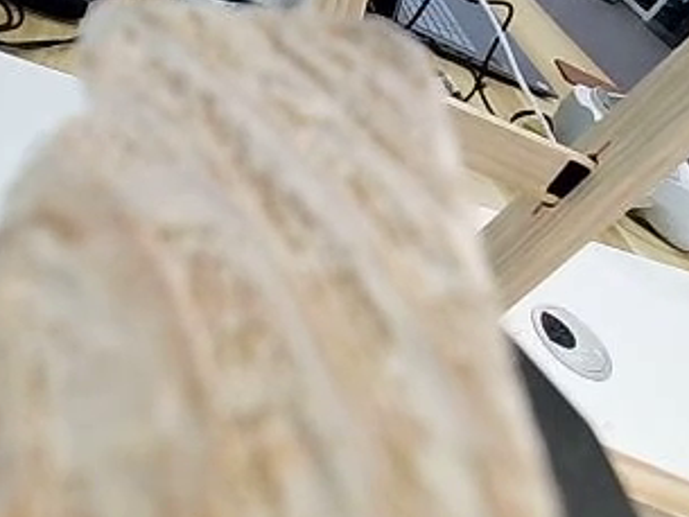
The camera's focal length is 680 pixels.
The real-world distance between the point at <16, 409> and the point at <660, 278> is approximately 25 inches.
Of the point at <143, 46> and the point at <660, 278>, the one nearer the lens is the point at <143, 46>.
In camera coordinates, the point at <62, 204> has a depth of 3 inches.
distance from the point at <107, 206> to the point at <143, 46> is roughly 1 inch
Relative to the camera, the point at <425, 75> is deeper than the point at <175, 294> by 1 inch.
The camera is separated from the point at <107, 206> by 3 inches.
The estimated distance from the point at <175, 294> to the point at <425, 75> is 2 inches.
